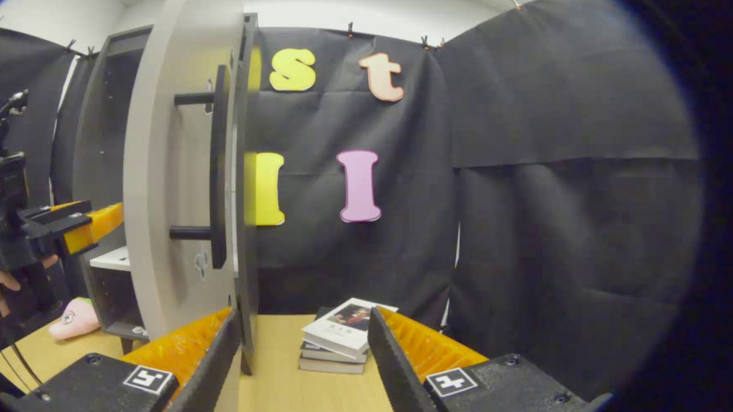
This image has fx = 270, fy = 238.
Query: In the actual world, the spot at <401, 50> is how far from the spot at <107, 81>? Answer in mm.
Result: 994 millimetres
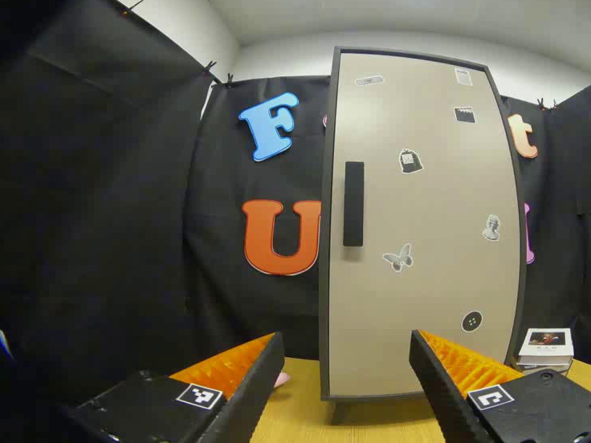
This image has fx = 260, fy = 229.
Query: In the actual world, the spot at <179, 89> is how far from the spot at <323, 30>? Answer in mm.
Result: 1306 millimetres
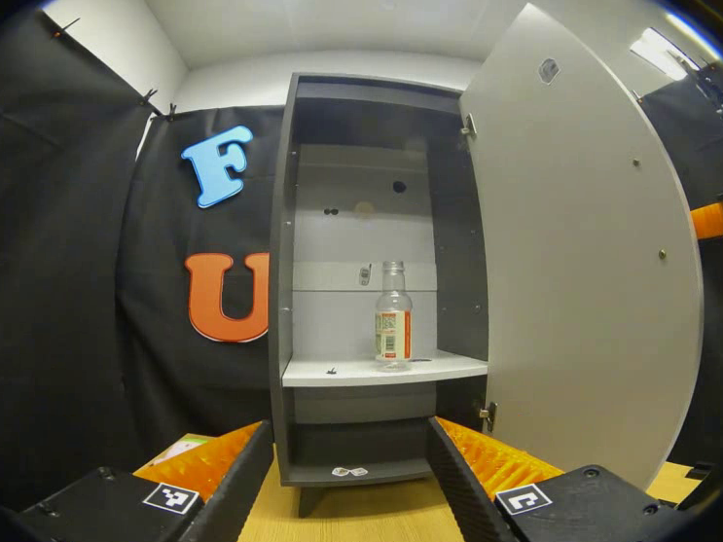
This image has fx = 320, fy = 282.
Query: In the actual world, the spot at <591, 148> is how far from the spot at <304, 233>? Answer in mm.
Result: 589 millimetres
